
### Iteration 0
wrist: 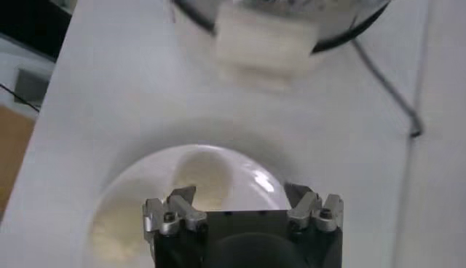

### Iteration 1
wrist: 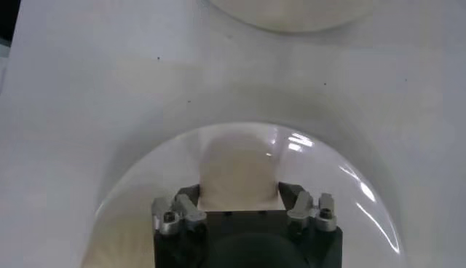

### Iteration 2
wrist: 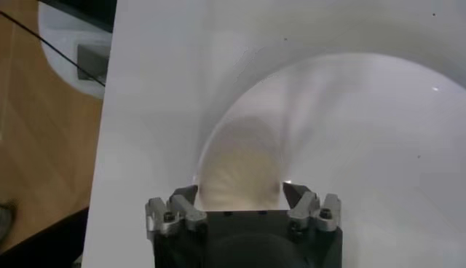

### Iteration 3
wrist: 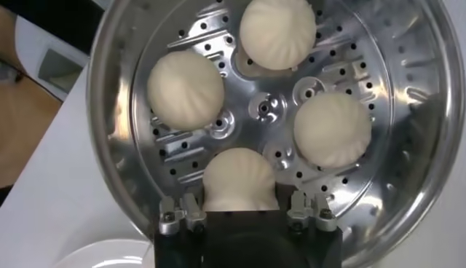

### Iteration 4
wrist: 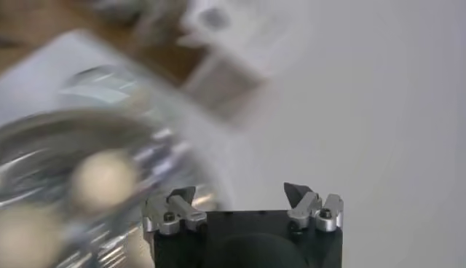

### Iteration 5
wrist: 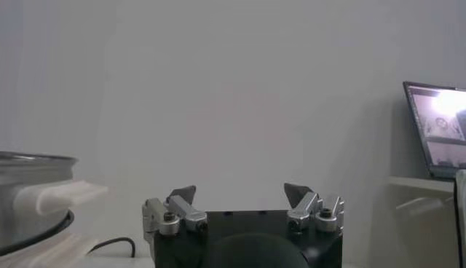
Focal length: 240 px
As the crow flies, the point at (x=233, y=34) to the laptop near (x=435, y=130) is 56.5 cm.
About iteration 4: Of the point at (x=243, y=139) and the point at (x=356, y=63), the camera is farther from the point at (x=243, y=139).
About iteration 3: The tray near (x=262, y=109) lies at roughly 24.8 cm from the camera.
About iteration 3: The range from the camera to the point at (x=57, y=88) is 93.0 cm.
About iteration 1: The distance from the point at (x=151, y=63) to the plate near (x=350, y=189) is 24.9 cm.
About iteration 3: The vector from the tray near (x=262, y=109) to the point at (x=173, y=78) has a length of 9.4 cm.
